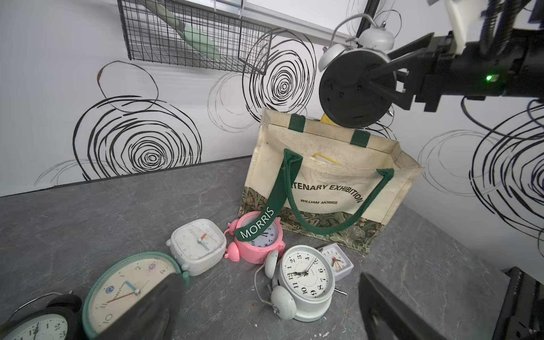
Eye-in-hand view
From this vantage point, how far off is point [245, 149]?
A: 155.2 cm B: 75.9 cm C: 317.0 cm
B
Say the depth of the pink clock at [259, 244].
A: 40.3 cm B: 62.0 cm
A
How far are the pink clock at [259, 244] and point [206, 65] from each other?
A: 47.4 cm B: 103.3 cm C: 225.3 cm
A
